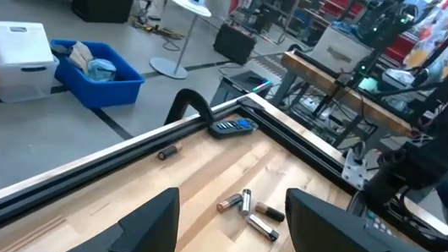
1. To get the small dark battery at 171,150 sliding away from the silver battery at 246,194, which side of it do I hit, left or right, camera view?
right
2. In a horizontally flipped copy of this photo, which side of the silver battery at 246,194 would the small dark battery at 171,150 be on: right or left?
right
